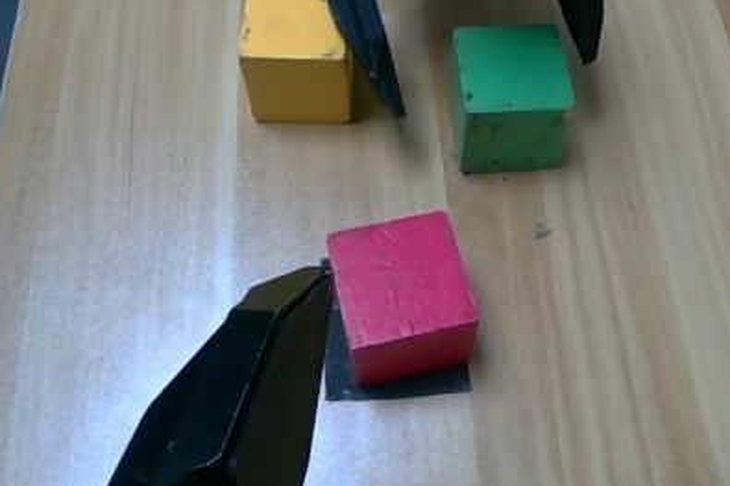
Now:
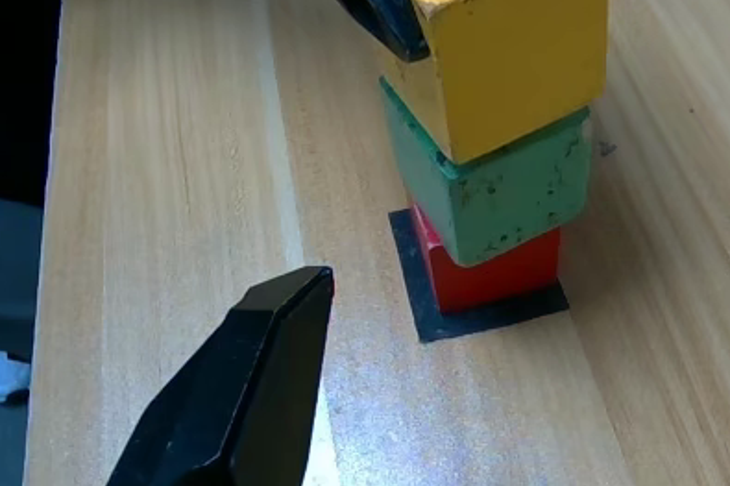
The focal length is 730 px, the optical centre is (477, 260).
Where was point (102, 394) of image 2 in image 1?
[14, 398]
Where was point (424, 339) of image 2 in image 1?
[331, 396]
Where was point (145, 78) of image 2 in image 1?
[105, 58]
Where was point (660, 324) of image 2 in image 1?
[549, 423]
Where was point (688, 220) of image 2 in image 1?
[599, 322]
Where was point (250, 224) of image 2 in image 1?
[185, 244]
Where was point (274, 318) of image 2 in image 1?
on the gripper
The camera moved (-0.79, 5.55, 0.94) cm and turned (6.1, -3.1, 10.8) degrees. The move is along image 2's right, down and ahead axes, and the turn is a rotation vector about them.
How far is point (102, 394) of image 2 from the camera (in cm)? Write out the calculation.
Match in image 1: (14, 398)
Lens distortion: small
Without the rotation = (14, 398) rotated by (-6.1, 3.1, -10.8) degrees = (95, 556)
Shift in y = 556 - 394 = 162 px
Pixels from centre = 556 - 260 = 296 px
Depth = (focal length * move down - pixels from centre * move ahead) / shift = (730 * 5.55 - 296 * 0.94) / 162 = (4051.5 - 278.24) / 162 = 3773.26 / 162 = 23.3 cm
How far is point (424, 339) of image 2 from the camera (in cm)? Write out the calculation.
Match in image 1: (331, 396)
Lens distortion: small
Without the rotation = (331, 396) rotated by (-6.1, 3.1, -10.8) degrees = (404, 498)
Shift in y = 498 - 339 = 159 px
Pixels from centre = 498 - 260 = 238 px
Depth = (focal length * move down - pixels from centre * move ahead) / shift = (730 * 5.55 - 238 * 0.94) / 159 = (4051.5 - 223.72) / 159 = 3827.78 / 159 = 24.1 cm
